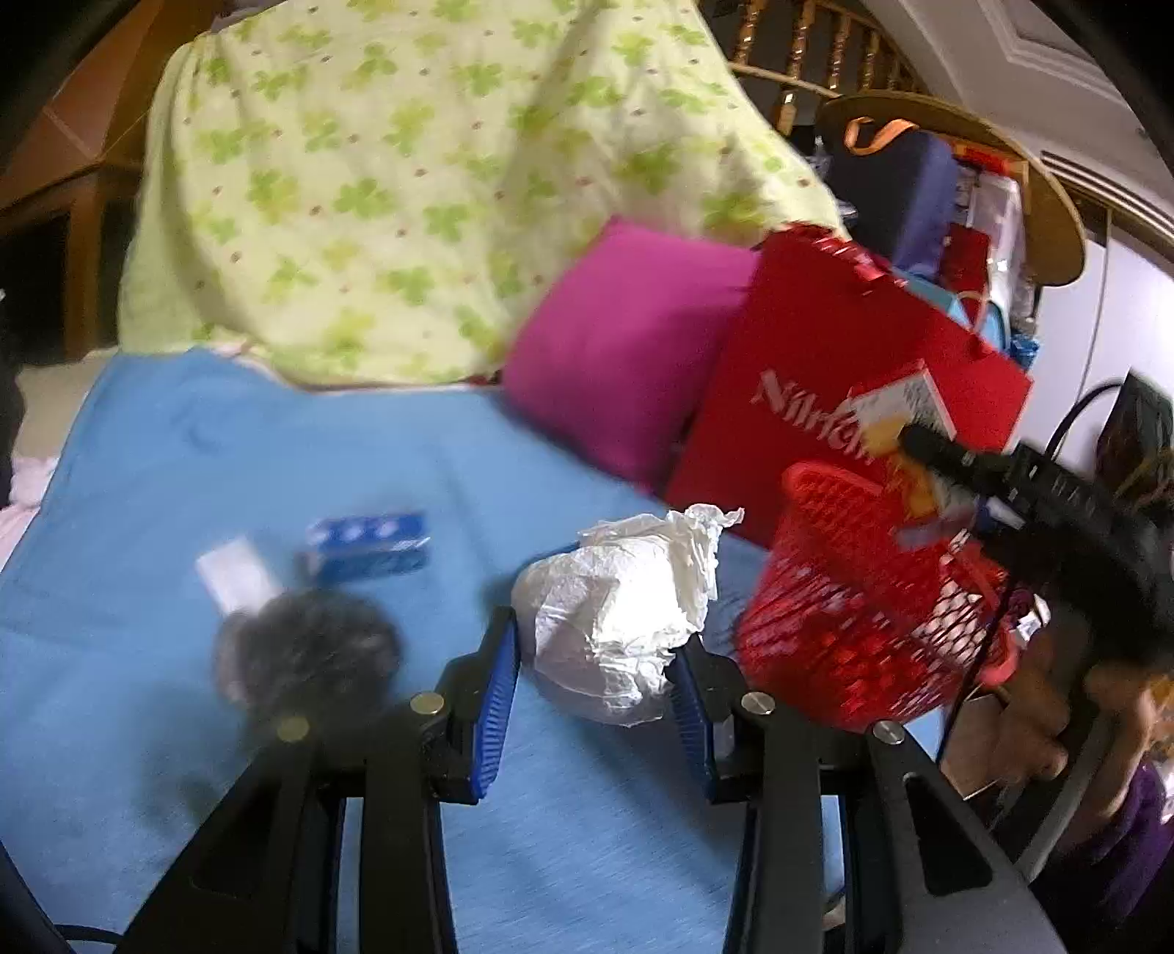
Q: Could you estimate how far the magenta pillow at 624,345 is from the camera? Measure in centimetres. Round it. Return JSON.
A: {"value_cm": 50}
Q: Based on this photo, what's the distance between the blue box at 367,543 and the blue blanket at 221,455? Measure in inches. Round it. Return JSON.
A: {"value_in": 12}
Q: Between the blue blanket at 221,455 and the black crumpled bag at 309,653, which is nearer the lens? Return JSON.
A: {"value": "black crumpled bag"}
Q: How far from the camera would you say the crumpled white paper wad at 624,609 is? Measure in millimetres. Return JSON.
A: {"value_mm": 103}
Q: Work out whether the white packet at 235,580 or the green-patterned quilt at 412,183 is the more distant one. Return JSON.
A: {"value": "green-patterned quilt"}
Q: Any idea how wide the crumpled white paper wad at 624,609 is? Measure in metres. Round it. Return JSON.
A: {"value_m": 0.05}
